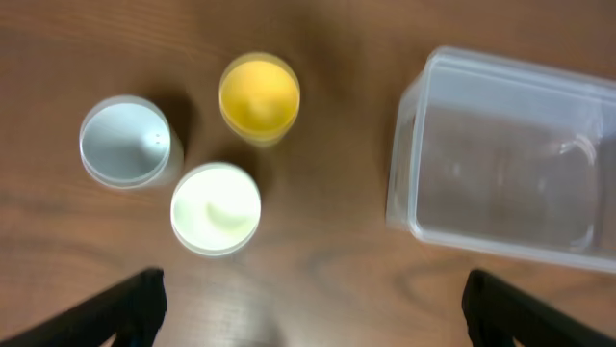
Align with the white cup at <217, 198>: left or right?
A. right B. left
B
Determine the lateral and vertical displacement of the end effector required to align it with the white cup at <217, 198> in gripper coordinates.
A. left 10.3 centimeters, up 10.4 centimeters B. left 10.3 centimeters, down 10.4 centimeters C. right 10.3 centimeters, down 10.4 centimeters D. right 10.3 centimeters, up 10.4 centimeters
B
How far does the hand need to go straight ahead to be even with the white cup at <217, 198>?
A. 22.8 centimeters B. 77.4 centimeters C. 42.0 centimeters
A
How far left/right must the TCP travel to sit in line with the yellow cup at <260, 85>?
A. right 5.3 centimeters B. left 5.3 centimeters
B
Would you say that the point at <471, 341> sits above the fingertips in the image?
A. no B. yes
A
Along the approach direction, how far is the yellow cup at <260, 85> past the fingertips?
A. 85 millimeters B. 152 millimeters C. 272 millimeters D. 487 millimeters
C
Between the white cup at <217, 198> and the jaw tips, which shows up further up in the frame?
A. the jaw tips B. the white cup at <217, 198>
B
